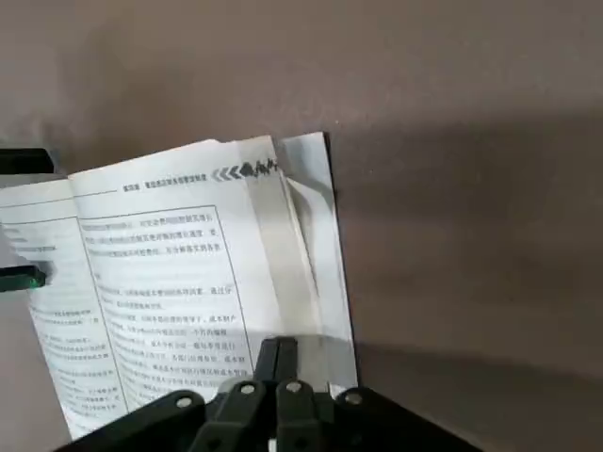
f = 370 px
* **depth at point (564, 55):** 0.089m
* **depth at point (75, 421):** 0.264m
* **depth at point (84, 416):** 0.255m
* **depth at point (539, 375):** 0.109m
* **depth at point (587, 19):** 0.085m
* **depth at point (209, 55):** 0.158m
